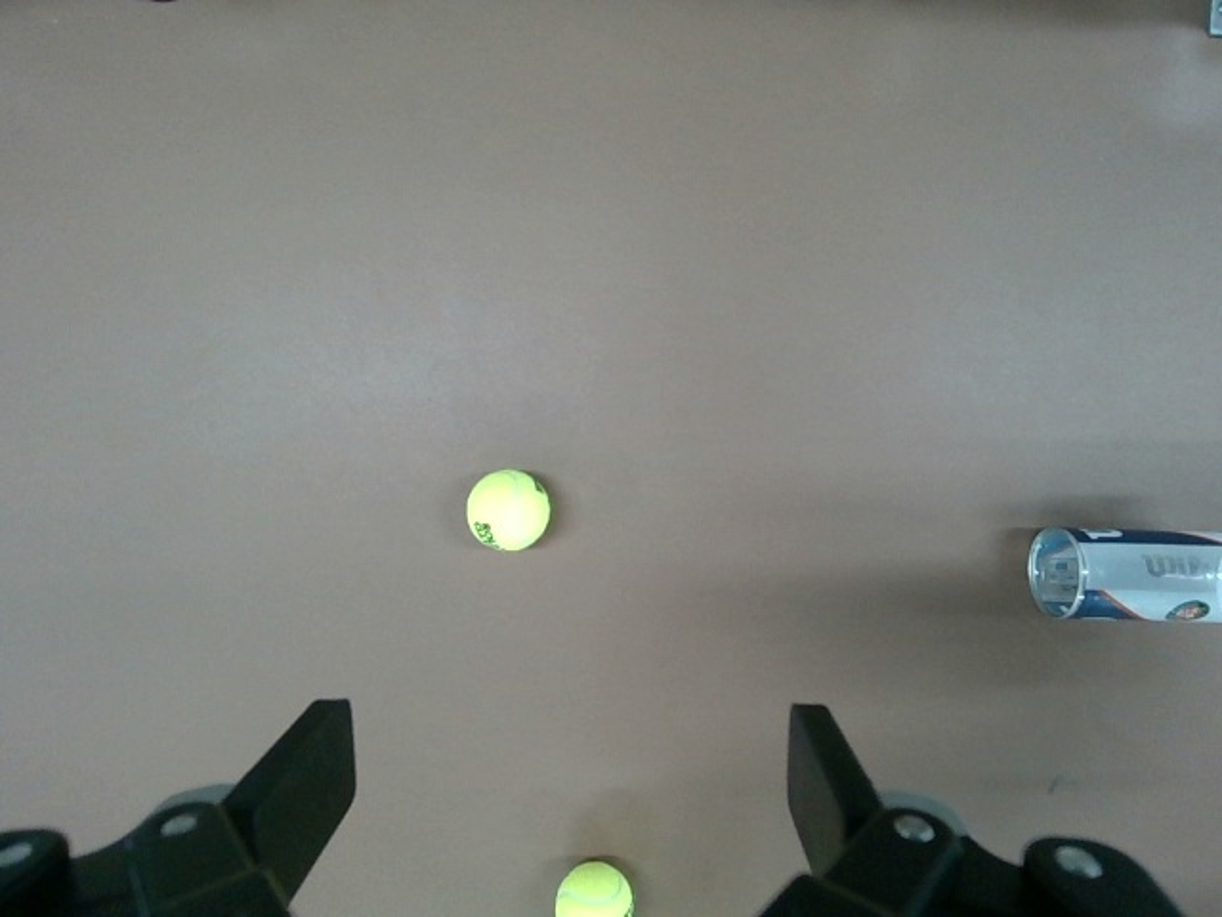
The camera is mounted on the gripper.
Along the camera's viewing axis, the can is 58.3 cm out.
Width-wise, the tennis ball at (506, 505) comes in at 6.4 cm.
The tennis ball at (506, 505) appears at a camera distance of 59.2 cm.
